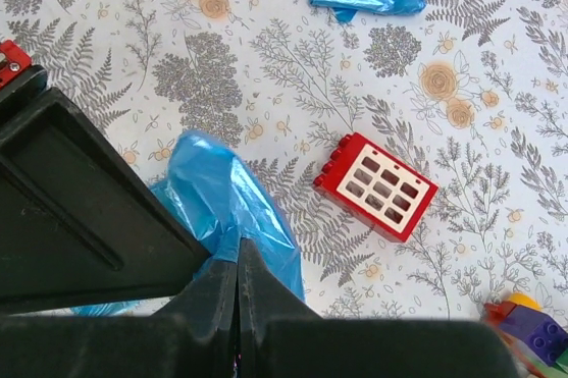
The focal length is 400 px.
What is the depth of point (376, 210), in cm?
37.3
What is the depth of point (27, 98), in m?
0.11
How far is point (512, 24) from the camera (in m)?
0.43
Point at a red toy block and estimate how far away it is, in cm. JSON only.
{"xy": [374, 185], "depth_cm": 37.6}
